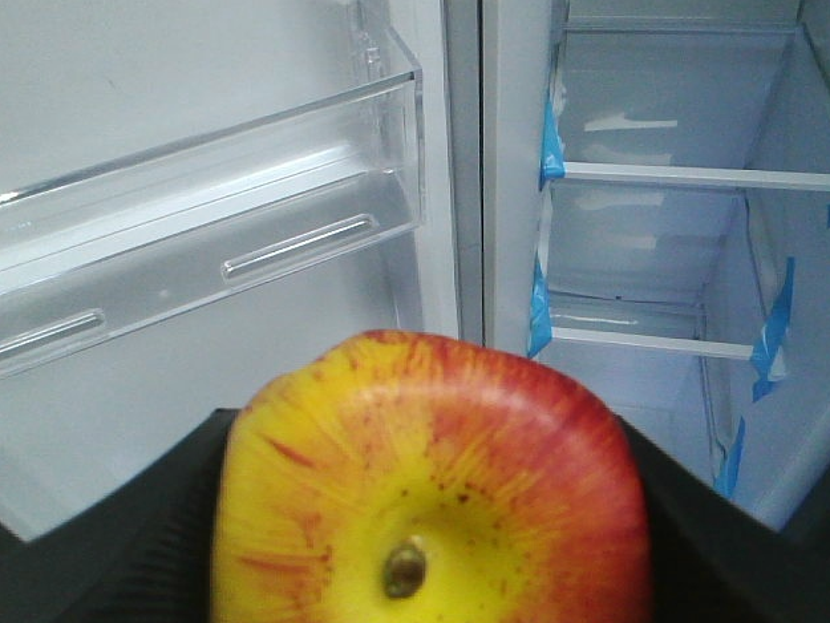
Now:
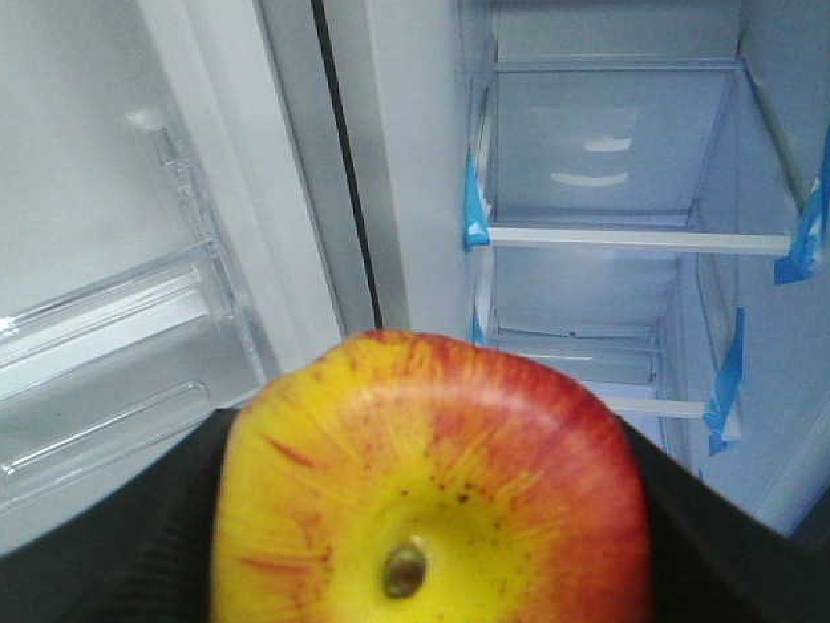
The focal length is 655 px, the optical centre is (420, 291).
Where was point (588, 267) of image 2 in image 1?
[639, 228]
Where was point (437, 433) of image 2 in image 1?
moved
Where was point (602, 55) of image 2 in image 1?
[666, 17]
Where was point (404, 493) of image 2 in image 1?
moved
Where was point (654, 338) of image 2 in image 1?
[698, 302]
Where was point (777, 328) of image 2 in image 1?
[829, 267]
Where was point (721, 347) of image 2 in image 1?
[771, 295]
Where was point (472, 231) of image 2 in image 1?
[548, 164]
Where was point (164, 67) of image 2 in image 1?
out of view
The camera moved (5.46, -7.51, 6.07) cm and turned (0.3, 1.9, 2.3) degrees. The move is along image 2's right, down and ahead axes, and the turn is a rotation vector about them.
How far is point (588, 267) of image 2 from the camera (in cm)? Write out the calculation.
Same point in image 1: (639, 228)
Lens distortion: small
Without the rotation = (639, 228) rotated by (-0.3, -1.9, -2.3) degrees = (612, 224)
Shift in y = 224 - 267 = -43 px
Pixels from centre = 224 - 291 = -67 px
Depth = (focal length · move down - pixels from centre · move ahead) / shift = (655 · (-7.51) - (-67) · 6.07) / (-43) = (-4919.05 - (-406.69)) / (-43) = -4512.36 / (-43) = 104.9 cm
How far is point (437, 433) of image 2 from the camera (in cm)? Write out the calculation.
Same point in image 1: it moved, so can't triangulate
Depth ≈ 8.4 cm
